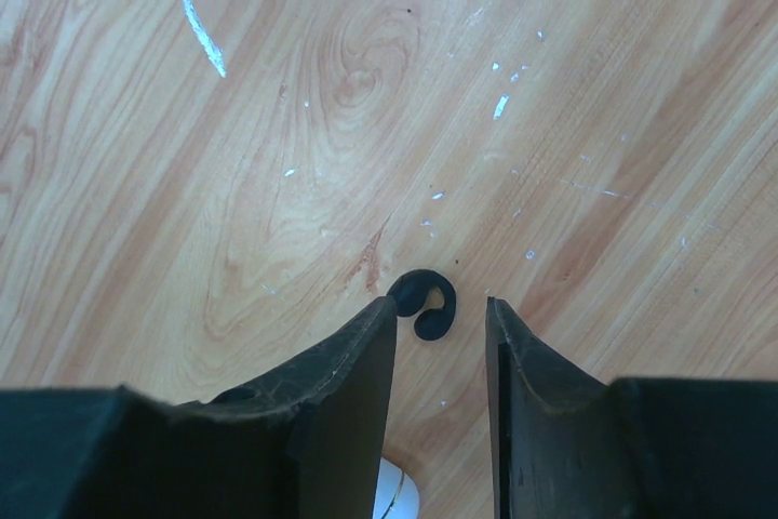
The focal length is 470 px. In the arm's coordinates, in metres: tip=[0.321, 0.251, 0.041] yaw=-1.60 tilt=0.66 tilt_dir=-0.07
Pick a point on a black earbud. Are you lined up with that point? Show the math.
Black earbud: at (418, 281)
Going straight down, the gripper lands at: (436, 290)
Gap right in the image ~ -0.007 m
Gap up in the image ~ 0.004 m
Image right, in the arm's axes = (cos(yaw), sin(yaw)) = (cos(-1.60), sin(-1.60)) = (-0.029, -1.000)
Image up, in the arm's axes = (-sin(yaw), cos(yaw)) = (1.000, -0.029)
Move = gap right * image right + gap up * image up = -0.007 * (-0.029, -1.000) + 0.004 * (1.000, -0.029) = (0.004, 0.007) m
Target = tip + move = (0.321, 0.251) + (0.004, 0.007) = (0.325, 0.258) m
Length of the move = sqrt(0.004**2 + 0.007**2) = 0.008 m
Lined up (within 0.02 m)? 0.008 < 0.02, so yes
